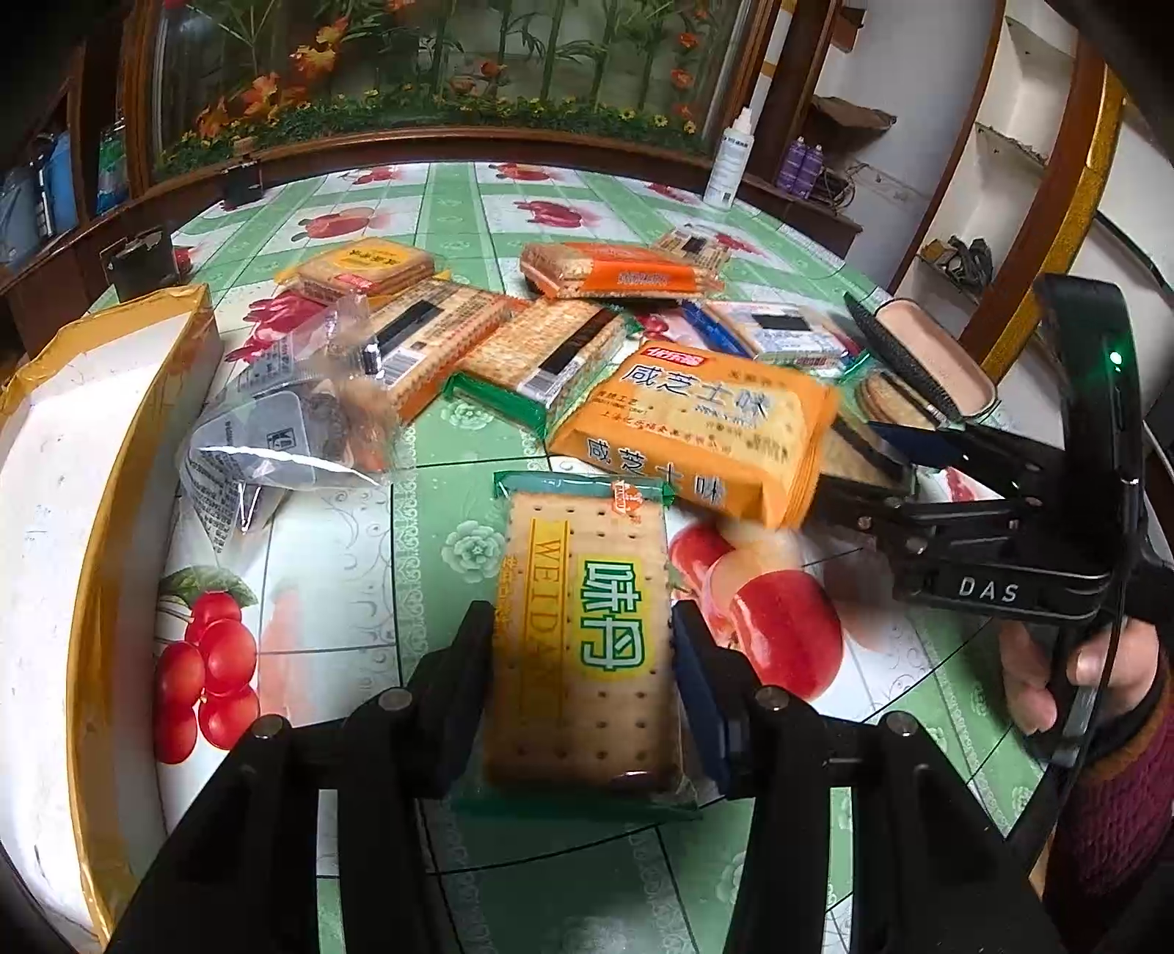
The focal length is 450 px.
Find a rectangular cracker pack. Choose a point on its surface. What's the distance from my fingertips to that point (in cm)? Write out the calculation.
Where the fingertips would meet: pixel (583, 610), depth: about 13.1 cm
Rectangular cracker pack: pixel (588, 705), depth: about 9.8 cm
Ahead = object depth - fingertip depth = 9.8 - 13.1 = -3.3 cm
Right of the fingertips: about 0.1 cm
Down from the fingertips: about 1.5 cm
Distance = sqrt(ahead^2 + right^2 + down^2) = sqrt((-3.3)^2 + 0.1^2 + 1.5^2) = 3.6 cm
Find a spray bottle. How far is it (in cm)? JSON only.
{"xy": [727, 166], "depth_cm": 50.4}
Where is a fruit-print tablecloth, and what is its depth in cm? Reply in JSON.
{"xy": [331, 588], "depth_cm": 12.5}
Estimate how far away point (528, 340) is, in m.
0.192
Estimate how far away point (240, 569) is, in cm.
12.0
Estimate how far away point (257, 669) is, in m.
0.102
